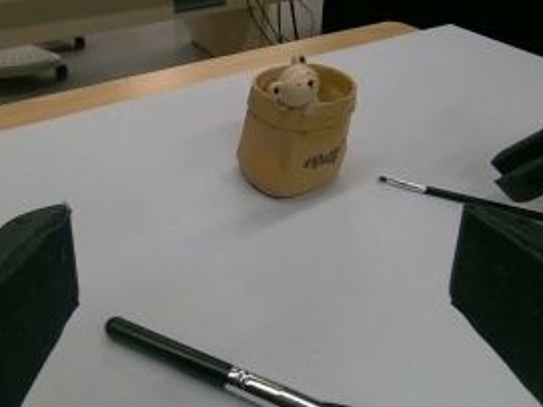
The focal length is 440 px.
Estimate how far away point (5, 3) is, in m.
1.27
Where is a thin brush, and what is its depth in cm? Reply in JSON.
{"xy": [423, 189], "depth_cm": 34.4}
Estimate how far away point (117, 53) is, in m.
2.10
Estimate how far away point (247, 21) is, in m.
1.76
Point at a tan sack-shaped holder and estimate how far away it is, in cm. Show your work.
Position in the image: (291, 153)
Opposite edges: (245, 120), (345, 140)
Size in pixels = √((345 − 245)² + (140 − 120)²) = 102 px
True size ≈ 7.5 cm
Depth = focal length × true size ÷ size in pixels = 440 × 7.5 ÷ 102 = 32.4 cm
